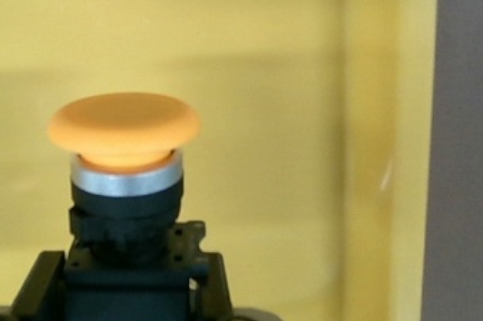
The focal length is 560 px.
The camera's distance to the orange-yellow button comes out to 13.3 centimetres.
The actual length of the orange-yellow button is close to 3.6 centimetres.
